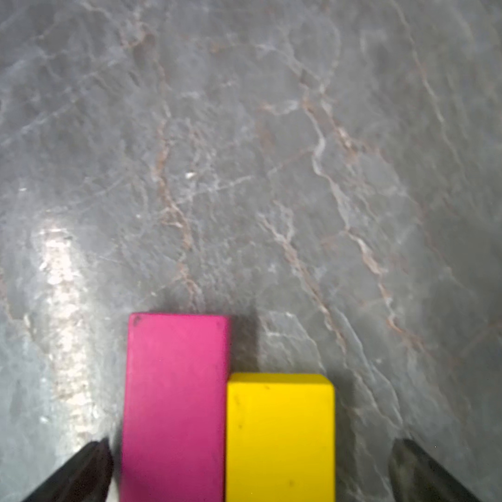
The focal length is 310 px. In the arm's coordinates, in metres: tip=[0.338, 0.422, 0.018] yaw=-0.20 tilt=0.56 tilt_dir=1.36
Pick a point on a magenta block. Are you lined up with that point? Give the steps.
Magenta block: at (173, 430)
Where the gripper would land: (252, 455)
Error right in the picture ≈ -0.022 m
Error up in the picture ≈ 0.010 m
Picture right, in the arm's axes = (cos(yaw), sin(yaw)) = (cos(-0.20), sin(-0.20)) = (0.980, -0.199)
Picture up, in the arm's axes = (-sin(yaw), cos(yaw)) = (0.199, 0.980)
Move = error right × picture right + error up × picture up = -0.022 × (0.980, -0.199) + 0.010 × (0.199, 0.980) = (-0.020, 0.014) m
Target = tip + move = (0.338, 0.422) + (-0.020, 0.014) = (0.318, 0.436) m
Length of the move = √((-0.020)² + 0.014²) = 0.024 m
Lined up (within 0.02 m)? 0.024 ≥ 0.02, so no
